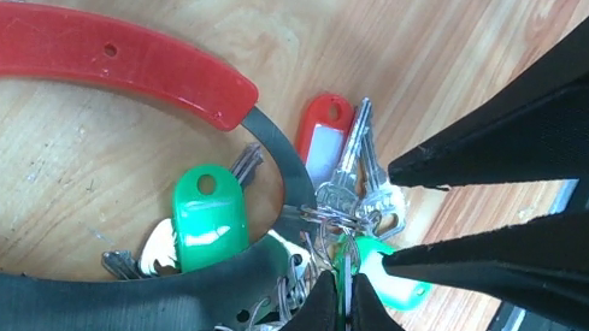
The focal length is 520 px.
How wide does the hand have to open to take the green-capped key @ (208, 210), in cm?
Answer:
2.2 centimeters.
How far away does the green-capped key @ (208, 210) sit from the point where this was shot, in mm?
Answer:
156 millimeters.
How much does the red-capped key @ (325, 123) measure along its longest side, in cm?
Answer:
2.9 centimeters.
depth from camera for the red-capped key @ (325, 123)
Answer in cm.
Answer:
18.1 centimeters.
